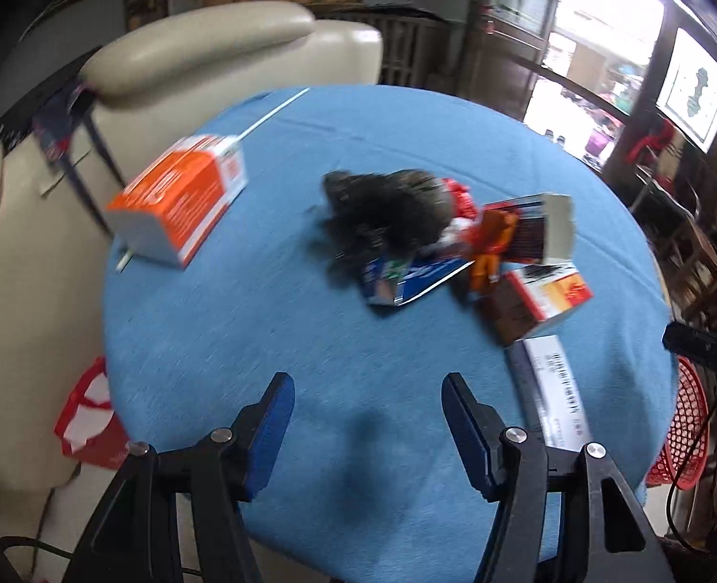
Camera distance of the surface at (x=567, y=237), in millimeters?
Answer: around 183 millimeters
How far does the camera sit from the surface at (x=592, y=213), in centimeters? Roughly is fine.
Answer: around 35 centimeters
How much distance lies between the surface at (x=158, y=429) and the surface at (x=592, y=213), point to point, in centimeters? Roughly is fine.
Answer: around 59 centimeters
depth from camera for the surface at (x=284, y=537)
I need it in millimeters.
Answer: around 121 millimeters
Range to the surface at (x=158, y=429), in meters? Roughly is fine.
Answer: around 0.15 meters
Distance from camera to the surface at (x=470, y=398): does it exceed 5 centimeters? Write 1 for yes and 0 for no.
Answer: 1
